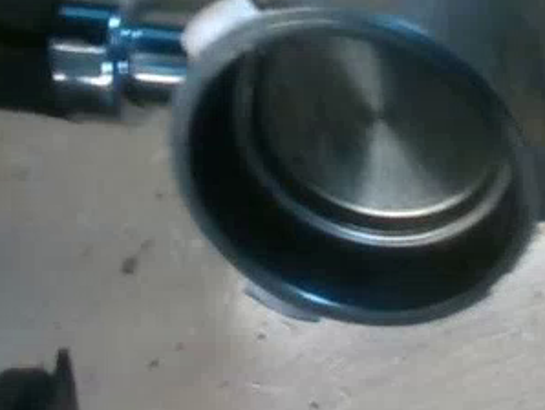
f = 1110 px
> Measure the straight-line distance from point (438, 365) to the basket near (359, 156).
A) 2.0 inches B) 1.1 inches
A
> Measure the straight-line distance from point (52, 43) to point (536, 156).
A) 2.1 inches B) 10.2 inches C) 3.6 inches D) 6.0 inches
C
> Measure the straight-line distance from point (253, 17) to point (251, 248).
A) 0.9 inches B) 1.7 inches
B
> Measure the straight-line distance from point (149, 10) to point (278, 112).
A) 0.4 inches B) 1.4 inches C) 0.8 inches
B
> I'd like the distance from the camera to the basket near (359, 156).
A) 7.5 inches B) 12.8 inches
A
